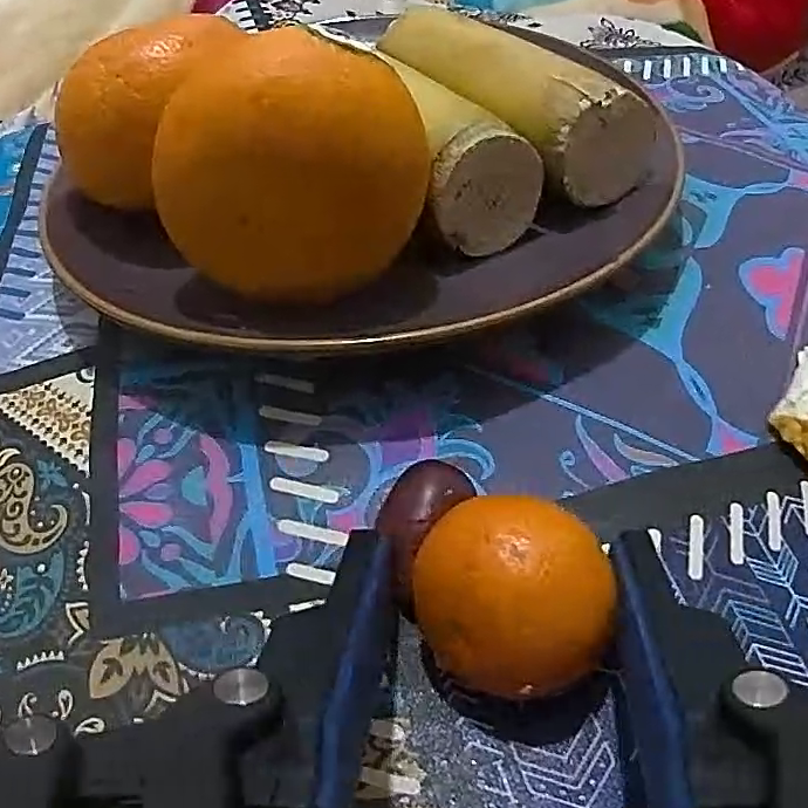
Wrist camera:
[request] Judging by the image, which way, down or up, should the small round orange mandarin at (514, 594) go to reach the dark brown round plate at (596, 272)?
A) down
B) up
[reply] B
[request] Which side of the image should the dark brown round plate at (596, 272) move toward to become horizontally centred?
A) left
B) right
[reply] A
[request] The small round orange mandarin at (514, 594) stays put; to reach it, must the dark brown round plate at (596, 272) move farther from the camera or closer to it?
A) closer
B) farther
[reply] A
